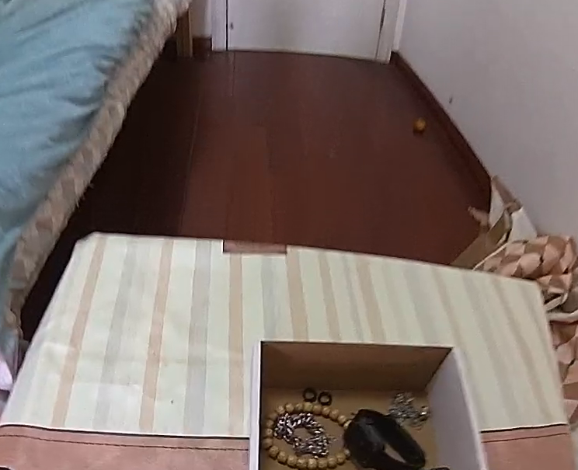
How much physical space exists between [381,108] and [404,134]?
23.2 centimetres

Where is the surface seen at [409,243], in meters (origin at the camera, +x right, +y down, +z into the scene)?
(0.341, 0.016, 1.330)

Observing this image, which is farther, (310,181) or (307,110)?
(307,110)

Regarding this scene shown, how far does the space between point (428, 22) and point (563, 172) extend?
118.7cm

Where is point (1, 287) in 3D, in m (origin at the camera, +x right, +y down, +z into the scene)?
(-0.310, 0.047, 0.447)

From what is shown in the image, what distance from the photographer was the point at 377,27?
235.2cm

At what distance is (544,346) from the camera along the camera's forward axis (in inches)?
19.92

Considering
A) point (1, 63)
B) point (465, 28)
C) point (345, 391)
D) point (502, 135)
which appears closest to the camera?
point (345, 391)

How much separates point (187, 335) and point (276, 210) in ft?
3.039

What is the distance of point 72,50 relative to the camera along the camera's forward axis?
0.747m

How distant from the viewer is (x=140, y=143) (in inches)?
62.62

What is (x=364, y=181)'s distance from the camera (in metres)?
1.537

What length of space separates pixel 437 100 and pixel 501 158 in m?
0.612

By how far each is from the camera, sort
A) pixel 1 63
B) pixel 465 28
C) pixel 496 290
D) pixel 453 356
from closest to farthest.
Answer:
pixel 453 356 < pixel 496 290 < pixel 1 63 < pixel 465 28

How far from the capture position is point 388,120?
75.27 inches

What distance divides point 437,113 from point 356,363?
177.4 centimetres

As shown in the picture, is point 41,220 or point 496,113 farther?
point 496,113

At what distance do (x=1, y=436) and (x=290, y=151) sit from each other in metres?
1.391

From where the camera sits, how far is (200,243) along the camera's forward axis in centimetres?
56.1

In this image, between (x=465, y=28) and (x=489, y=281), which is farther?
(x=465, y=28)

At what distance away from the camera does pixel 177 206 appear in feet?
4.384

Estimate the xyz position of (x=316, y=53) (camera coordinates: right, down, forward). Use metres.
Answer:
(0.172, -0.984, 2.455)

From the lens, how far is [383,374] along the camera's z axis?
0.412m
